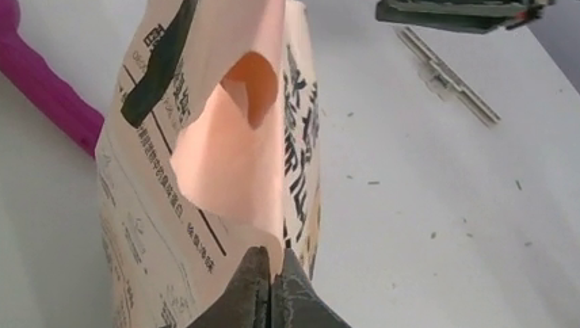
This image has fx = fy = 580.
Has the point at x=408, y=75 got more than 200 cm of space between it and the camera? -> No.
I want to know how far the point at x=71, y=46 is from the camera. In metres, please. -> 0.474 m.
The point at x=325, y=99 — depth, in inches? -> 21.9 in.
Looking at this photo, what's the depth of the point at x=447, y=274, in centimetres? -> 49.9 cm.
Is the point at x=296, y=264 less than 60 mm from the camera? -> No.
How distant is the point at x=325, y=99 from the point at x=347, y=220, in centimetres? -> 12.8 cm.
